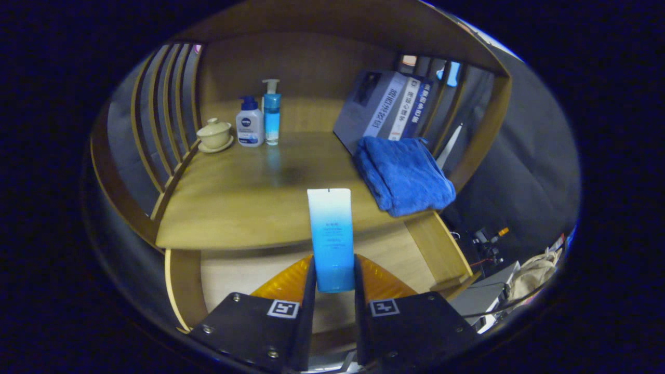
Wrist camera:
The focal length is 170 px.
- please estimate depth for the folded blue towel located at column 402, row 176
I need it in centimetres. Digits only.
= 26.1
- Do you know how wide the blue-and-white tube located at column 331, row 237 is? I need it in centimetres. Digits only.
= 3.2
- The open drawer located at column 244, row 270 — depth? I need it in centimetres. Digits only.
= 25.9
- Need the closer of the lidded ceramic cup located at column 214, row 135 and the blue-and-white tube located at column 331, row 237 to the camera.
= blue-and-white tube
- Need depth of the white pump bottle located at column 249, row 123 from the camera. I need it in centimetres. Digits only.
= 30.1
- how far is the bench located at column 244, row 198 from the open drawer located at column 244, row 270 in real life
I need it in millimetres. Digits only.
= 165
